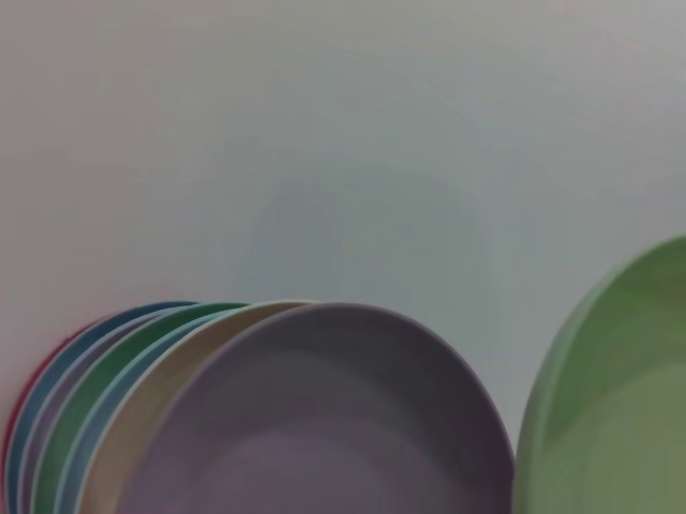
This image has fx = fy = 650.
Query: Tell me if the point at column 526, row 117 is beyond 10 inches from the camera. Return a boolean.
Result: true
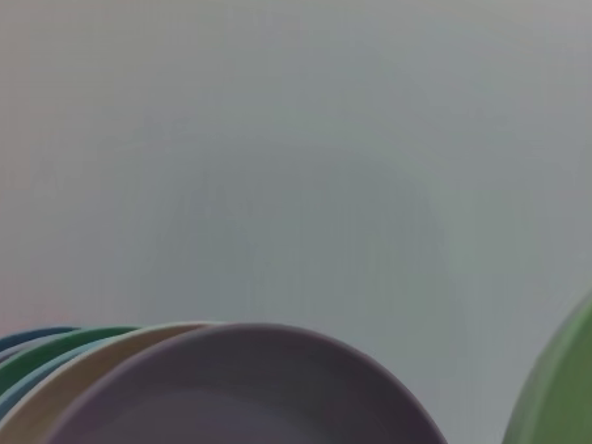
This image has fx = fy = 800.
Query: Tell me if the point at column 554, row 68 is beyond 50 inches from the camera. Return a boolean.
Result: false
